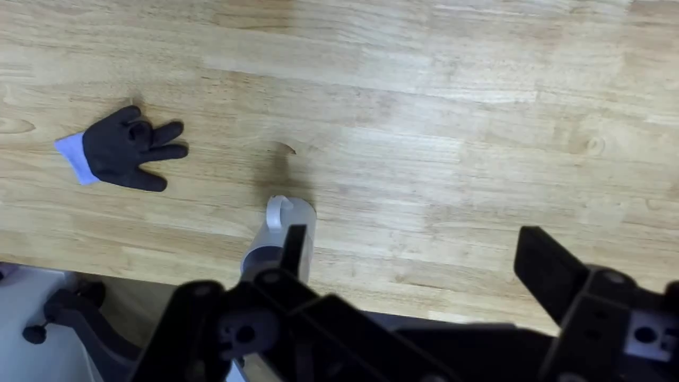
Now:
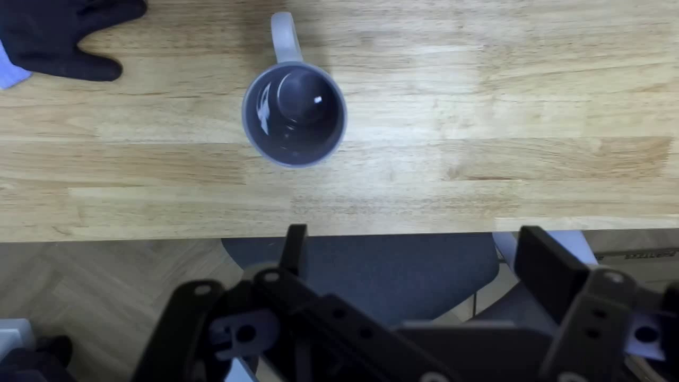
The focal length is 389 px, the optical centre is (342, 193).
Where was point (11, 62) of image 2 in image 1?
[92, 173]
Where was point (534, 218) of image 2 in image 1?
[458, 315]
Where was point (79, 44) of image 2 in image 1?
[139, 165]
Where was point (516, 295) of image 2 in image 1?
hidden
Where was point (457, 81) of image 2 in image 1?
[408, 223]
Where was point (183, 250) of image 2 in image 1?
hidden
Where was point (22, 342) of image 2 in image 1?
[66, 283]
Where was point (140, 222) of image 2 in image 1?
[170, 274]
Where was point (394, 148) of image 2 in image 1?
[357, 257]
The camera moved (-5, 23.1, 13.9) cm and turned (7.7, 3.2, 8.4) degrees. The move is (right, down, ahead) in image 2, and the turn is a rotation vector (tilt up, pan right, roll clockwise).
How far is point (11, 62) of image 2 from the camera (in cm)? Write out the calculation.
Match in image 1: (92, 173)
Lens distortion: small
With the camera's turn undone = (92, 173) rotated by (-7.7, -3.2, -8.4) degrees = (61, 266)
Disparity in y = 266 - 62 = 204 px
Pixels from centre = 266 - 193 = 73 px
Depth = (focal length * move down - pixels from centre * move ahead) / disparity = (389 * 23.1 - 73 * 13.9) / 204 = (8985.9 - 1014.7) / 204 = 7971.2 / 204 = 39.1 cm
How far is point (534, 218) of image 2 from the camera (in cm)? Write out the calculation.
Match in image 1: (458, 315)
Lens distortion: small
With the camera's turn undone = (458, 315) rotated by (-7.7, -3.2, -8.4) degrees = (461, 355)
Disparity in y = 355 - 218 = 137 px
Pixels from centre = 355 - 193 = 162 px
Depth = (focal length * move down - pixels from centre * move ahead) / disparity = (389 * 23.1 - 162 * 13.9) / 137 = (8985.9 - 2251.8) / 137 = 6734.1 / 137 = 49.2 cm
